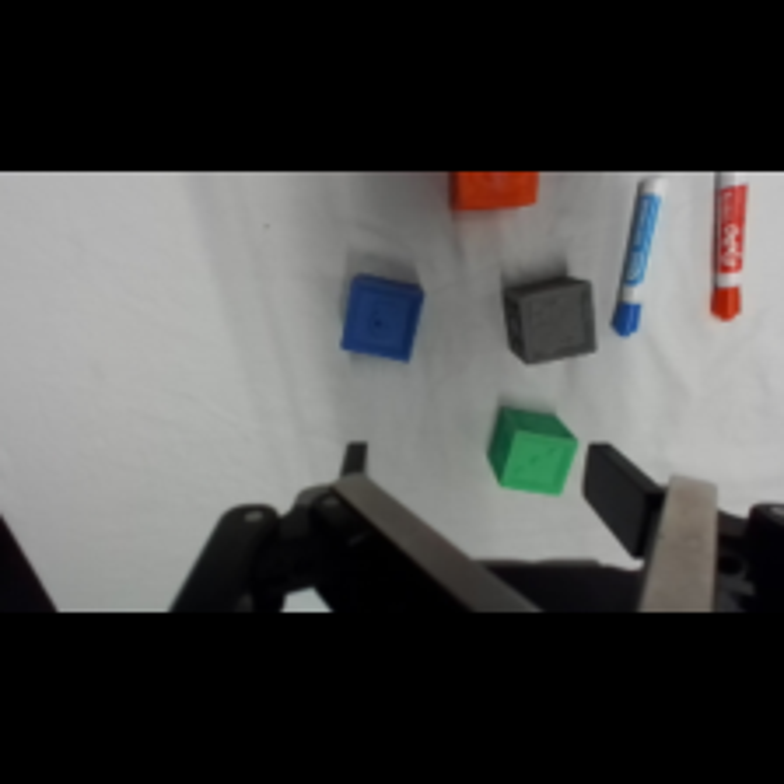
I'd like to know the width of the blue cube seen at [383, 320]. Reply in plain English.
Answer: The span of the blue cube seen at [383, 320] from edge to edge is 53 millimeters.
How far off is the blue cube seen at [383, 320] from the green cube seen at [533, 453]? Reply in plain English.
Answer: The green cube seen at [533, 453] and the blue cube seen at [383, 320] are 170 millimeters apart.
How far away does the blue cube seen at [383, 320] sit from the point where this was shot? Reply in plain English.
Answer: Along the camera's viewing axis, the blue cube seen at [383, 320] is 323 millimeters out.
